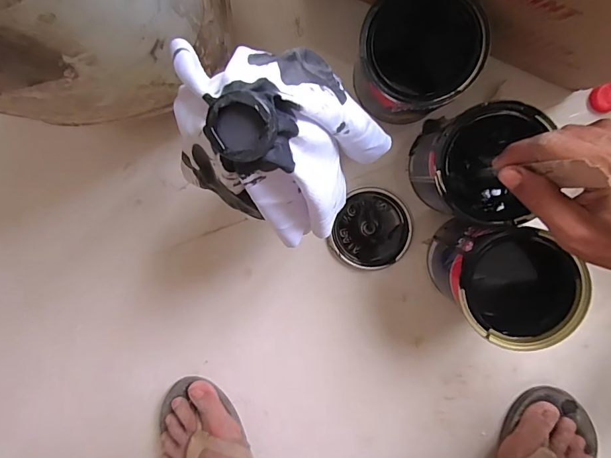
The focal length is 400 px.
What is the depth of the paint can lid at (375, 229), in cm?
47.6
